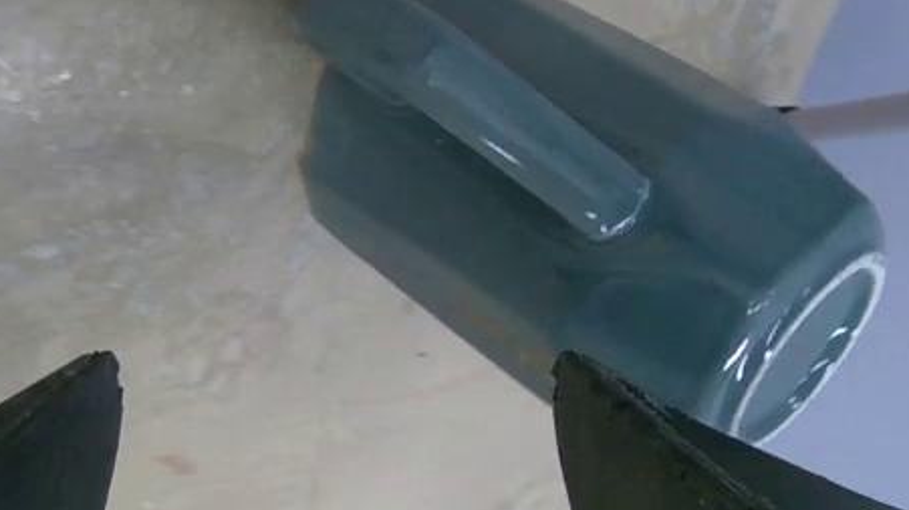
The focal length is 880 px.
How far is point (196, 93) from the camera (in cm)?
18.8
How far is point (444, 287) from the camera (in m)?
0.19
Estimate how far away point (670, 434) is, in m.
0.11
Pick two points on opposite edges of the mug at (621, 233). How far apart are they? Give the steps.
Actual size ≈ 12.5 cm
Endpoints: (323, 73), (845, 354)
Apparent size = √((845 - 323)² + (354 - 73)²) = 593 px
